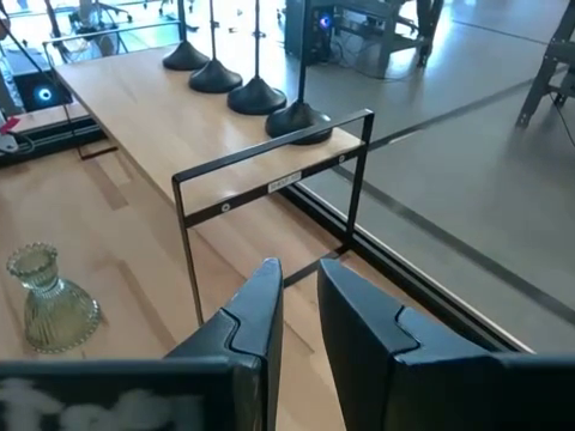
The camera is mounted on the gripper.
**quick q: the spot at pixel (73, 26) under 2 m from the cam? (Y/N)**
N

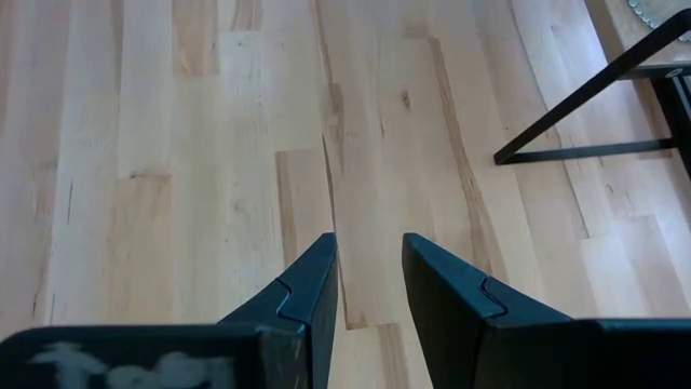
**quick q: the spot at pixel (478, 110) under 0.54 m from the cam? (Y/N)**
Y

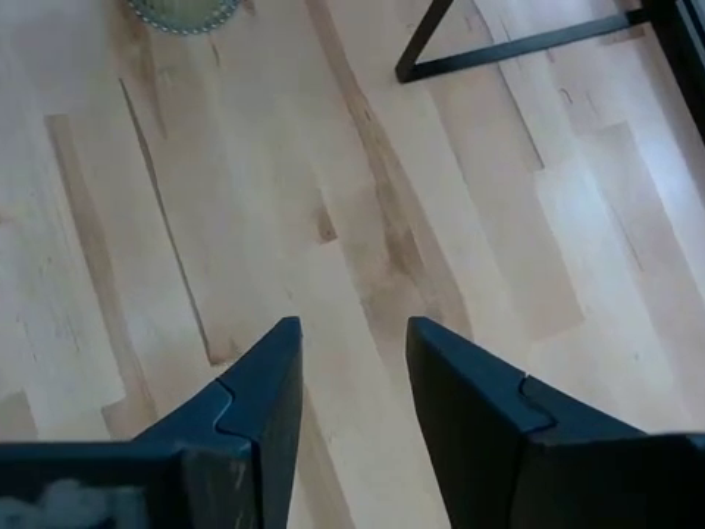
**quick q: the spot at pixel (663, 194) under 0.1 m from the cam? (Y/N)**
N

